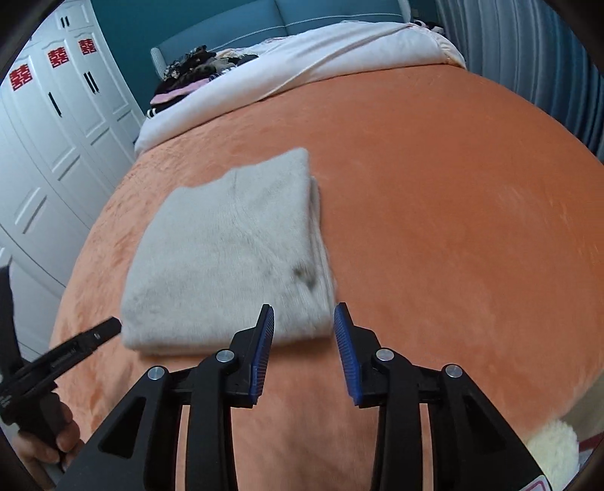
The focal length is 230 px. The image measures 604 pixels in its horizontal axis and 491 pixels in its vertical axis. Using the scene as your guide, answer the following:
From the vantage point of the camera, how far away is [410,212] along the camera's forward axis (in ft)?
0.792

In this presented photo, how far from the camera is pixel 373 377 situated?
70mm

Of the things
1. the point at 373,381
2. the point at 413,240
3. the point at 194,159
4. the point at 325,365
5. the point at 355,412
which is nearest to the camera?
the point at 373,381

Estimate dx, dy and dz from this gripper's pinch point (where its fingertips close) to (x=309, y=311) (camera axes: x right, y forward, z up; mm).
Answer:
(4, 26, -2)

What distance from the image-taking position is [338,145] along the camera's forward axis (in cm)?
36.6

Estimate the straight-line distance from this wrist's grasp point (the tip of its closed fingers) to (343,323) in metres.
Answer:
0.033

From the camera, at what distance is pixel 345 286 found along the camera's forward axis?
0.680 feet

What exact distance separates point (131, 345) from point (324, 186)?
1.009 ft

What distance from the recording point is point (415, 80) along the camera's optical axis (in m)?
0.581

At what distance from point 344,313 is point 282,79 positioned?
926mm

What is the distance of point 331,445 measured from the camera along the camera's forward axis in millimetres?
128

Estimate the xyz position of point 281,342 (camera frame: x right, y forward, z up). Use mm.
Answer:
(-15, 163, -64)

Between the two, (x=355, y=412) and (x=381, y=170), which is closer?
(x=355, y=412)

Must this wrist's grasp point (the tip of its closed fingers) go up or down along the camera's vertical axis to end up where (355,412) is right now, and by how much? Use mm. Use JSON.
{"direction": "down", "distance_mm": 79}

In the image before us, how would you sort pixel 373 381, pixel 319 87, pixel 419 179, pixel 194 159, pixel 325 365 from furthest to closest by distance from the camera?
pixel 319 87 > pixel 194 159 > pixel 419 179 > pixel 325 365 > pixel 373 381

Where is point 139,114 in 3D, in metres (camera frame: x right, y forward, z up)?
(-1.527, 1.480, 1.313)

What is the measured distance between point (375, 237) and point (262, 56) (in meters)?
0.950

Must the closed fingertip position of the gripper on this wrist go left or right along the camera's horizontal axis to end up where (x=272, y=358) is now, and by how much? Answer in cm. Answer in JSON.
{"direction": "left", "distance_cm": 2.6}

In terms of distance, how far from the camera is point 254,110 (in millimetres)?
647

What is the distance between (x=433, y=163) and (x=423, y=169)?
0.025 meters

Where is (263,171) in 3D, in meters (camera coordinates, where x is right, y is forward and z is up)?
(-0.044, 0.245, 0.092)

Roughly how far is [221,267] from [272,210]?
0.218 feet

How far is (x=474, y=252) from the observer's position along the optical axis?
0.628ft

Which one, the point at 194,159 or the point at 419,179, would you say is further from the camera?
the point at 194,159

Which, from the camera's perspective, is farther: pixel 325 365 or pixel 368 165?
pixel 368 165

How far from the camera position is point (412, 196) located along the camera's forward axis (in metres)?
0.256

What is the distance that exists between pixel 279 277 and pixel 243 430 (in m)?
0.132
